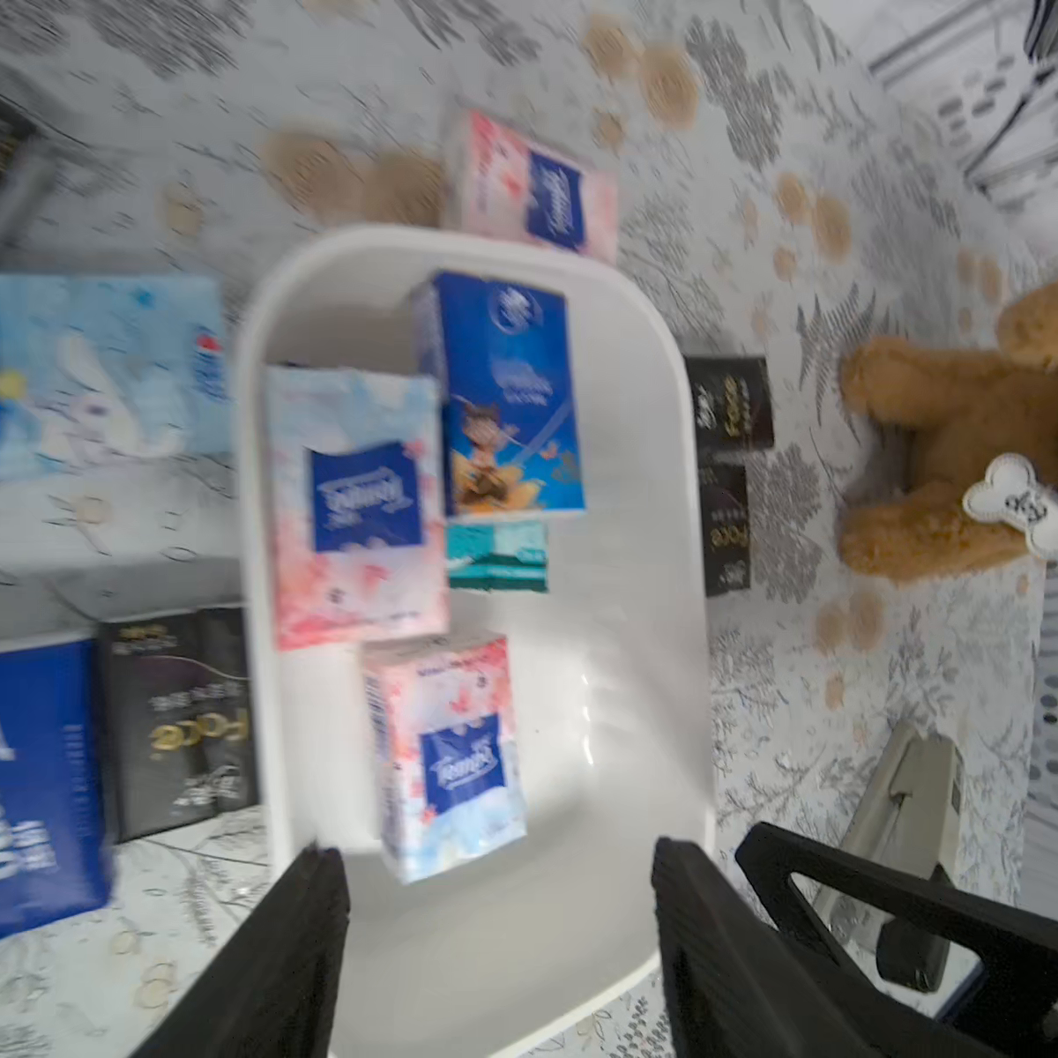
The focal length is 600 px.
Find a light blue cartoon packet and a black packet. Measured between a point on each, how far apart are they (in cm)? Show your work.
Light blue cartoon packet: pixel (82, 365), depth ≈ 16.6 cm
Black packet: pixel (175, 758), depth ≈ 18.1 cm
Offset in the image plane ≈ 11.0 cm
Depth offset = 18.1 - 16.6 = 1.5 cm
Distance = √(offset in the image plane² + depth offset²) = √(11.0² + 1.5²) = 11.1 cm
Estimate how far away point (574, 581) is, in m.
0.28
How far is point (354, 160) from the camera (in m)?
0.23
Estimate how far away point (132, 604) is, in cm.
19.7
